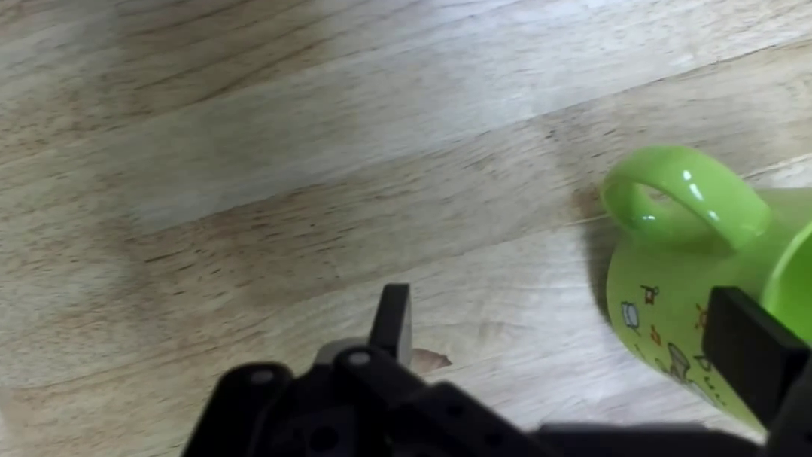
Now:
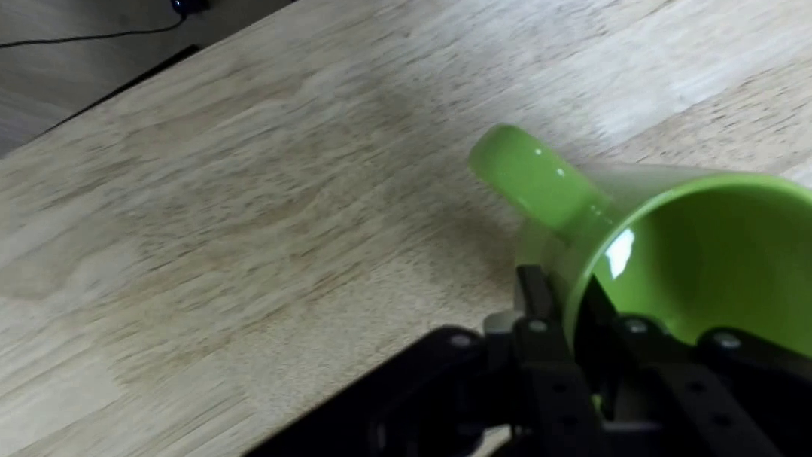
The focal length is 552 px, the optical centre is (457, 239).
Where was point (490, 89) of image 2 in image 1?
[20, 149]
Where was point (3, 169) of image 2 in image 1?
out of view
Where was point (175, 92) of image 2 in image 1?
out of view
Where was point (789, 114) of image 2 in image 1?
[335, 236]
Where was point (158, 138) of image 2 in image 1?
out of view
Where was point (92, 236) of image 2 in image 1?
out of view
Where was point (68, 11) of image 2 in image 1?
out of view
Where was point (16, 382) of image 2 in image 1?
out of view
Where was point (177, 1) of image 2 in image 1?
out of view
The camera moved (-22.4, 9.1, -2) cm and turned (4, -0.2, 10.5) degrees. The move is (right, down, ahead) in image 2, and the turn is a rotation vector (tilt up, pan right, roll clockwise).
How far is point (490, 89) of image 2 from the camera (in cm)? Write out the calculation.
Match in image 1: (20, 149)
Lens distortion: small
With the camera's turn undone = (20, 149) rotated by (-4, 0.2, -10.5) degrees = (19, 268)
Disparity in x = 19 - 490 = -471 px
Pixels from centre = 19 - 457 = -438 px
Depth = (focal length * move right - pixels from centre * move ahead) / disparity = (552 * (-22.4) - (-438) * (-2)) / (-471) = (-12364.8 - 876) / (-471) = -13240.8 / (-471) = 28.1 cm
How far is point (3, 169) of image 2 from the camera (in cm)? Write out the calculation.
Match in image 1: out of view, so can't triangulate
Depth by eye ~ 28.5 cm
